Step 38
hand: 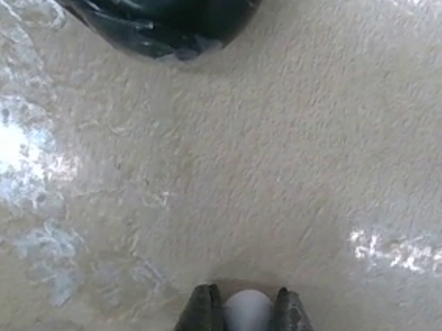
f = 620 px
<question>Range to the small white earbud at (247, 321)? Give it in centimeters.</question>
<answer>14.0 cm.</answer>
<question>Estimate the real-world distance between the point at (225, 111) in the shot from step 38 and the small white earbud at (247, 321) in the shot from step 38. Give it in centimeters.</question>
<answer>4.8 cm.</answer>
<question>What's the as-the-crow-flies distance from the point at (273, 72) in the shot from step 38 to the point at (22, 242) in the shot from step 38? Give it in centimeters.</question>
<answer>7.2 cm.</answer>
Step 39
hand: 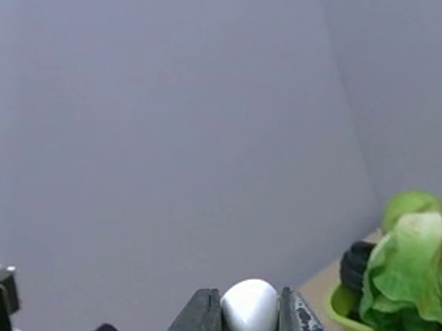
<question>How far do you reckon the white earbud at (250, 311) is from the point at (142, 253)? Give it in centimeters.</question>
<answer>71.6 cm.</answer>
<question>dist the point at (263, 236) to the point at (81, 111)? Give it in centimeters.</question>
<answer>33.1 cm.</answer>
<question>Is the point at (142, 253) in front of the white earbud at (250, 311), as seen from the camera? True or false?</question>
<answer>False.</answer>
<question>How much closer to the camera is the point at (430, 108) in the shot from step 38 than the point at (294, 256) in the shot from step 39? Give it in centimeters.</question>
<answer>83.4 cm.</answer>
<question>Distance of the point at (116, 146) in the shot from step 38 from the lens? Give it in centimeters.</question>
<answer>14.3 cm.</answer>
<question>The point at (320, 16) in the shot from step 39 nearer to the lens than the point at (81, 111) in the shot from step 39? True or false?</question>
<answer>False.</answer>
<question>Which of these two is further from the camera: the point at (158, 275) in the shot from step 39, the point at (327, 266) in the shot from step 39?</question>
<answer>The point at (327, 266) in the shot from step 39.</answer>
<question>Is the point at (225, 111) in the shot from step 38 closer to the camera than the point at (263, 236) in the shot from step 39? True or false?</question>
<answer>True.</answer>
